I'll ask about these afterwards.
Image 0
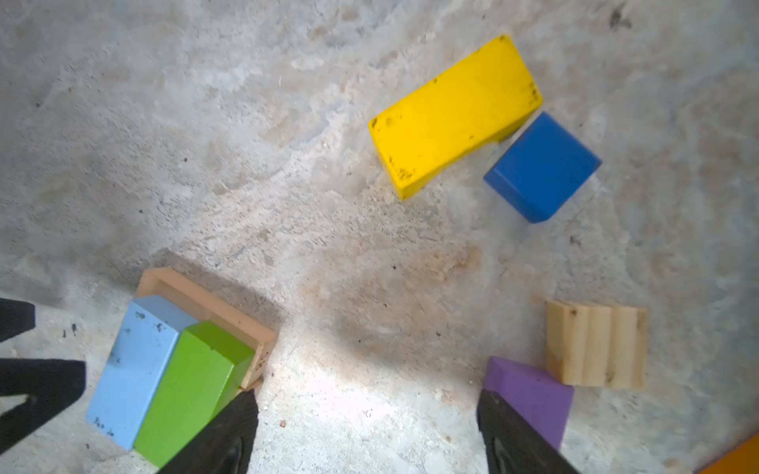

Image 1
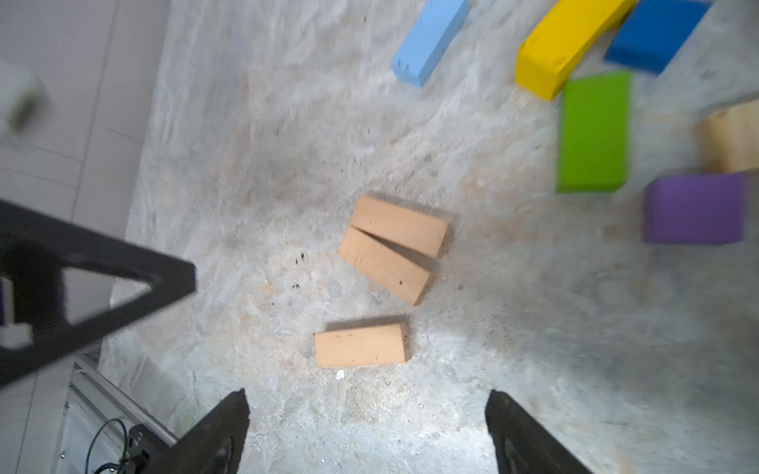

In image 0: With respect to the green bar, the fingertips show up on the right side of the frame.
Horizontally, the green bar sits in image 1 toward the right.
